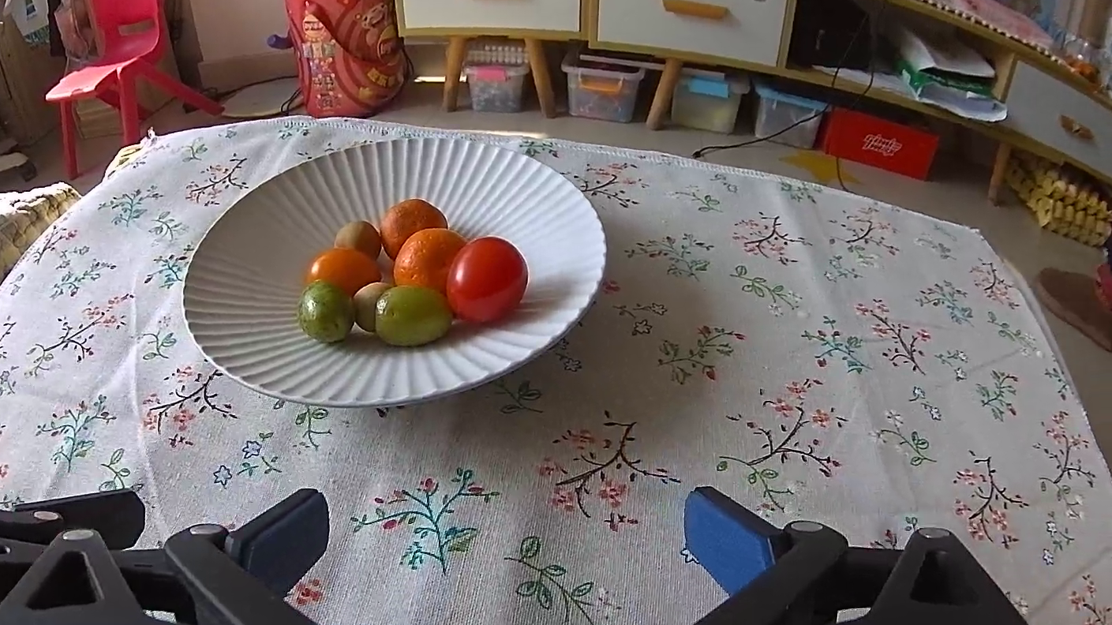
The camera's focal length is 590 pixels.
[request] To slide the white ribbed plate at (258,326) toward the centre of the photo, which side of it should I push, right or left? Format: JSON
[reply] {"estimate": "left"}
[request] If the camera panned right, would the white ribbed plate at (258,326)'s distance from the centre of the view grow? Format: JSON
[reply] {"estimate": "yes"}
